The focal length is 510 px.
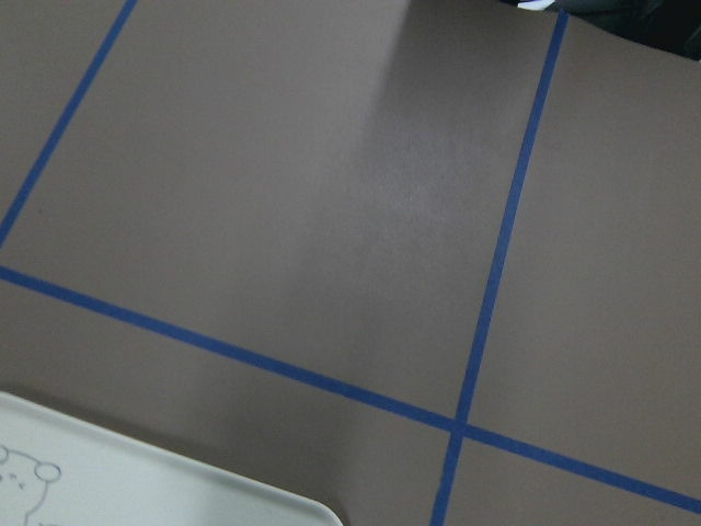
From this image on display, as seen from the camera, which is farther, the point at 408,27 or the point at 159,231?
the point at 408,27

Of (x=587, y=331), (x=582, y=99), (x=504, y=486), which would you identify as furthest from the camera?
(x=582, y=99)

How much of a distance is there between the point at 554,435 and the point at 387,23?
1.394 ft

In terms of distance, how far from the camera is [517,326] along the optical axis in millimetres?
426

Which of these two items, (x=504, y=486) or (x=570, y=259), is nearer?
(x=504, y=486)

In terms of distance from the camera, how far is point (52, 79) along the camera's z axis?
495 mm

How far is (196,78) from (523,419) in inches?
17.04

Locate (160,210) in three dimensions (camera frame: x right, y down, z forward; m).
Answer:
(-0.171, -0.045, 0.454)

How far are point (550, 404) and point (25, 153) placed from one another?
1.687 feet

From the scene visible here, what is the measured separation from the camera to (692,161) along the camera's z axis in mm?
481

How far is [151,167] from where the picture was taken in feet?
1.533

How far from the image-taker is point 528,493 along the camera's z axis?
1.261 ft

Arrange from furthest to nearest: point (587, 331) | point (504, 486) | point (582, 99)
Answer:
point (582, 99)
point (587, 331)
point (504, 486)

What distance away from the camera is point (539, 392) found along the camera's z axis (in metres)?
0.409

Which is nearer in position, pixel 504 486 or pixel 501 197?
pixel 504 486

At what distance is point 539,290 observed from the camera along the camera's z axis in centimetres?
43.7

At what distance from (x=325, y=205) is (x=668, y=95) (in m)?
0.364

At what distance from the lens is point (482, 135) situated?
1.595ft

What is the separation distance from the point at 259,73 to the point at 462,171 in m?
0.223

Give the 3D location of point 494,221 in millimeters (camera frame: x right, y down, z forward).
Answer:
(130, -35, 457)

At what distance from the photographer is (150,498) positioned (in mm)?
375

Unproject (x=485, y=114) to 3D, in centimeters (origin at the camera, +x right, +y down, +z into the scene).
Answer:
(13.2, -14.3, 49.4)

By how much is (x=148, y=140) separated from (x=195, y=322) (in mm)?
184
